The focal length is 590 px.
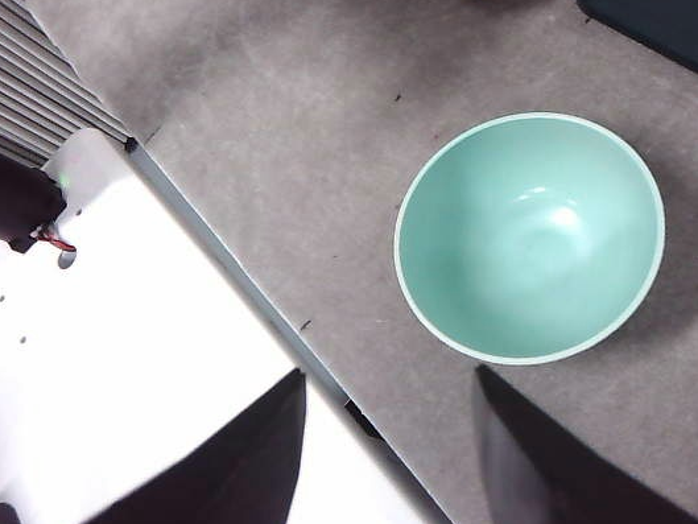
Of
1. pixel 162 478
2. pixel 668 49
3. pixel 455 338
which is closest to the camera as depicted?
pixel 162 478

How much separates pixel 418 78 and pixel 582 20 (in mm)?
103

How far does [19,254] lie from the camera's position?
0.51 meters

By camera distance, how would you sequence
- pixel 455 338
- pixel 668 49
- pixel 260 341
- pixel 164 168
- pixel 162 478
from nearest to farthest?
pixel 162 478 < pixel 455 338 < pixel 668 49 < pixel 260 341 < pixel 164 168

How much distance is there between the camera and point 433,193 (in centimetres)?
29.5

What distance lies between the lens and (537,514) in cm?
8.3

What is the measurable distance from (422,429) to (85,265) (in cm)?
29.7

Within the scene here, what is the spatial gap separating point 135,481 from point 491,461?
0.34 metres

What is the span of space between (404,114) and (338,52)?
0.08 metres

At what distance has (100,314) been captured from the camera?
0.45 metres

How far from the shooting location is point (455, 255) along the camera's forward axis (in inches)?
12.39

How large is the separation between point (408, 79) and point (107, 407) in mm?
296

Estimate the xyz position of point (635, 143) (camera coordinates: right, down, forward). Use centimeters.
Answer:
(15.2, -6.3, 30.6)

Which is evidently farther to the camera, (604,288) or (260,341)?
(260,341)

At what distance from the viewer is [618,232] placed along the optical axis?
27.8 centimetres

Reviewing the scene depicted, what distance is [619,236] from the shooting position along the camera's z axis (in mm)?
276

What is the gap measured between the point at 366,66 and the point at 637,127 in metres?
0.18

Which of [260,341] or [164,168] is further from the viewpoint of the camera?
[164,168]

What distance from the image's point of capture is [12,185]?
1.503 feet

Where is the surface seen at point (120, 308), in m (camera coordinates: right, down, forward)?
(-0.162, 0.033, 0.438)

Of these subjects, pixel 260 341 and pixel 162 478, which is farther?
pixel 260 341

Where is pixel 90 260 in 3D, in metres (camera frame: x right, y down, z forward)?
(-0.196, -0.001, 0.468)

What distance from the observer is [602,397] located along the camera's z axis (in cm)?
28.0
